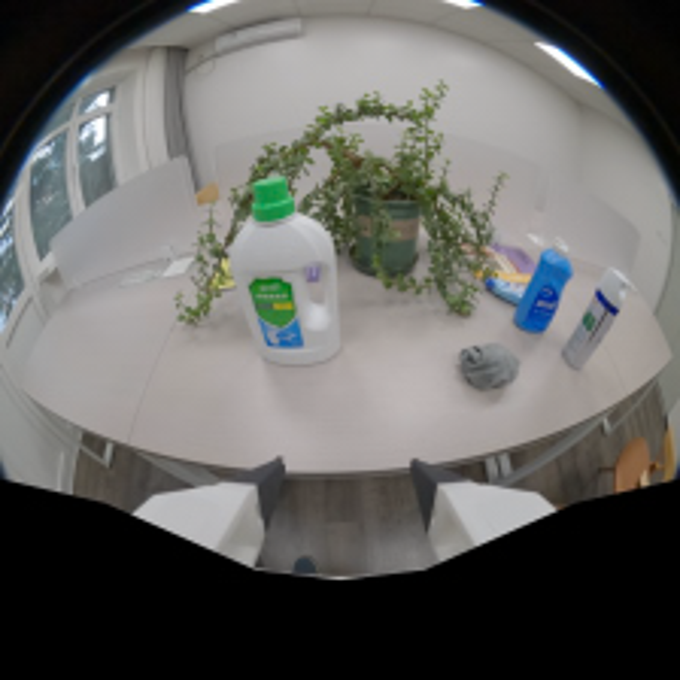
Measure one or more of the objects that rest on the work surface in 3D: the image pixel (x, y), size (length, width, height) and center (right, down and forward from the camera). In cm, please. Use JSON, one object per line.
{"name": "gray cloth", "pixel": [493, 365], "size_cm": [8.5, 5.1, 5.7], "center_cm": [21.2, 4.1, 33.6]}

